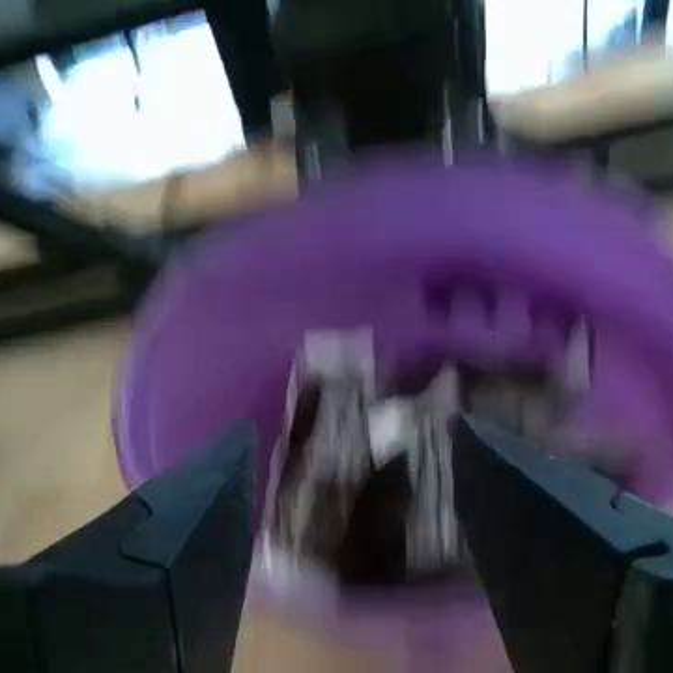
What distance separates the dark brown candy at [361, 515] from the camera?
174 millimeters
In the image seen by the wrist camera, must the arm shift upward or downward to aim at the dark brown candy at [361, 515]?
down
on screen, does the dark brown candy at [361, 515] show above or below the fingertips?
below
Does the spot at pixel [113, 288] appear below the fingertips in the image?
no
